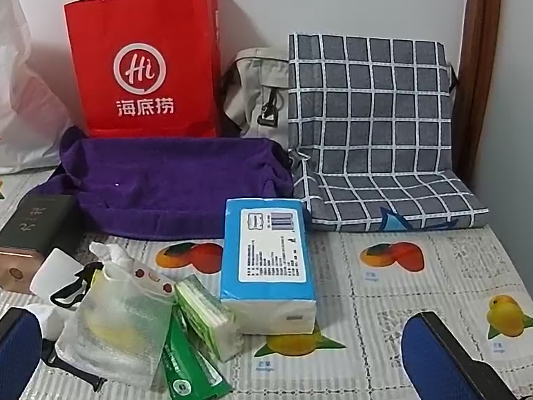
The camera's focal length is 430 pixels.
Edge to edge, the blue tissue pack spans 9 cm.
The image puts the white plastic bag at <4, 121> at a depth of 61 cm.
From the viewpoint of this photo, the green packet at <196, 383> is 35 cm away.
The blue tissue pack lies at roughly 38 cm from the camera.
